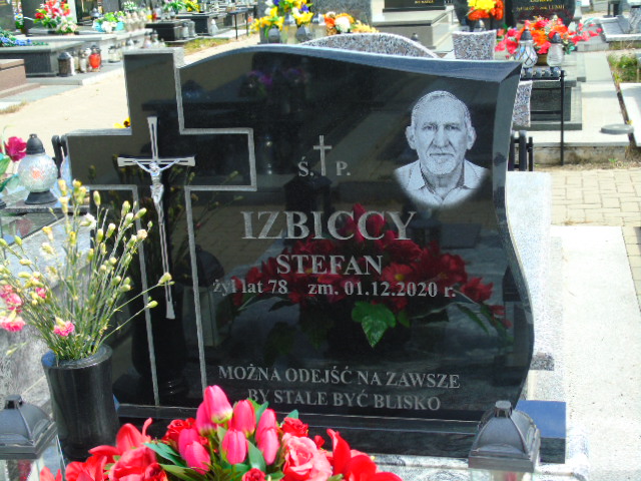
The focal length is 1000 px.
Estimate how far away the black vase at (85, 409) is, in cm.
199.3
